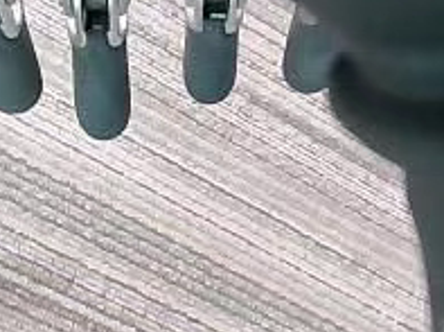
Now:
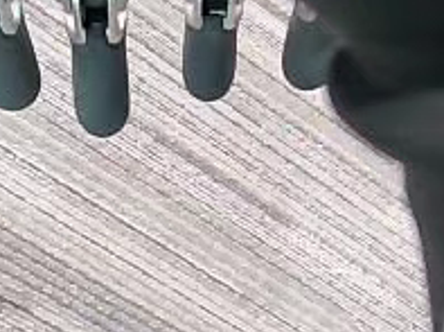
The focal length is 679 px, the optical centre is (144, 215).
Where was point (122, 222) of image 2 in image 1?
[223, 191]
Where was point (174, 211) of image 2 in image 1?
[276, 176]
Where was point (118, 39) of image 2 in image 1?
on the gripper
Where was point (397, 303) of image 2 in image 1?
out of view
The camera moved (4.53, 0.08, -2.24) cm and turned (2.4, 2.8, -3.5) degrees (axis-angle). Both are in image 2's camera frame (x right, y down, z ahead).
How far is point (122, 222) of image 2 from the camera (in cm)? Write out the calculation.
In image 1: (223, 191)
Lens distortion: small
With the camera's turn undone = (223, 191) rotated by (-2.4, -2.8, 3.5) degrees = (190, 223)
Shift in x = 190 - 122 = 68 px
Pixels from centre = 190 - 144 = 46 px
Depth = (focal length * move right - pixels from centre * move ahead) / shift = (679 * 4.53 - 46 * (-2.24)) / 68 = (3075.87 - (-103.04)) / 68 = 3178.91 / 68 = 46.7 cm
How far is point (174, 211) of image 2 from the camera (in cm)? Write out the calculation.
In image 1: (276, 176)
Lens distortion: small
With the camera's turn undone = (276, 176) rotated by (-2.4, -2.8, 3.5) degrees = (243, 212)
Shift in x = 243 - 174 = 69 px
Pixels from centre = 243 - 144 = 99 px
Depth = (focal length * move right - pixels from centre * move ahead) / shift = (679 * 4.53 - 99 * (-2.24)) / 69 = (3075.87 - (-221.76)) / 69 = 3297.63 / 69 = 47.8 cm
